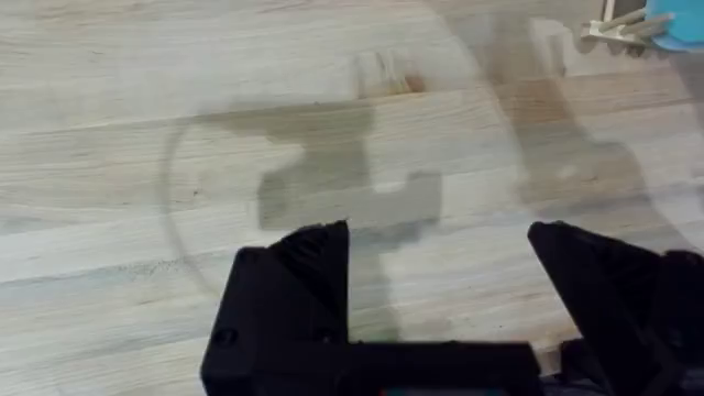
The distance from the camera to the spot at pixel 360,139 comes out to 42.5 centimetres.
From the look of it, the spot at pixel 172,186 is 40.3 centimetres from the camera.
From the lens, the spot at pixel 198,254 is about 41.7 centimetres away.
